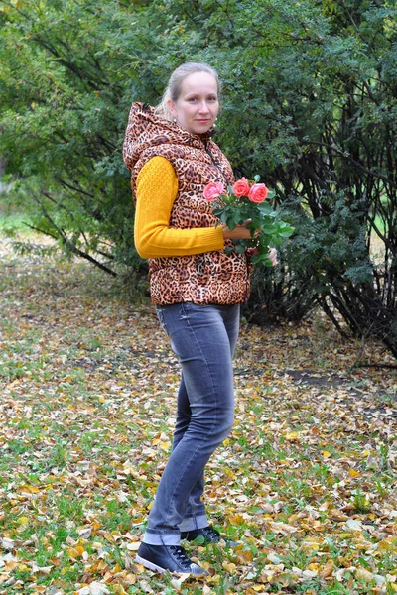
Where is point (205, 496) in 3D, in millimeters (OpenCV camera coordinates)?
(41, 1108, 8692)

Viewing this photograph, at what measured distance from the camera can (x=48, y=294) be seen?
24.3 metres

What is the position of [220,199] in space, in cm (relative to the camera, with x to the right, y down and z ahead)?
(9, -38, 606)

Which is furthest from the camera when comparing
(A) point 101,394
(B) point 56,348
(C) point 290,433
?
(B) point 56,348

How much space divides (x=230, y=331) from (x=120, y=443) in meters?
4.20

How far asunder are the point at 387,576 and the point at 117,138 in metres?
12.9

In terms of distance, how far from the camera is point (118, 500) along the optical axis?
8.57 meters

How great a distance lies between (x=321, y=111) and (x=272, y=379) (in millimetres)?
3127

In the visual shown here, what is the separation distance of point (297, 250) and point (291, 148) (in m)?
0.87

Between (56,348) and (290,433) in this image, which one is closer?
(290,433)

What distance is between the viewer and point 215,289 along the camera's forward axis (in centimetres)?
620

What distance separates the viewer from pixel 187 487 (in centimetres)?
638

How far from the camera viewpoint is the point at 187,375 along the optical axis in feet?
20.6

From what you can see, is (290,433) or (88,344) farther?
(88,344)

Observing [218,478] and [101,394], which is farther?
[101,394]

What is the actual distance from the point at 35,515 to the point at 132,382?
6.20m

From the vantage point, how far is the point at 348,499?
8663 mm

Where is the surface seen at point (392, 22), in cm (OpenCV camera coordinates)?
(153, -218, 1233)

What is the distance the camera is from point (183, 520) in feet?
23.2

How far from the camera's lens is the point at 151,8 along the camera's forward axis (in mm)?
16880

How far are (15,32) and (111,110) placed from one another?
7.56ft

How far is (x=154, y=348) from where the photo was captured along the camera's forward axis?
17236 mm

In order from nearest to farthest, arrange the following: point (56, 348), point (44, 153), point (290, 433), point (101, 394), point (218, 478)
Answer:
point (218, 478) → point (290, 433) → point (101, 394) → point (56, 348) → point (44, 153)
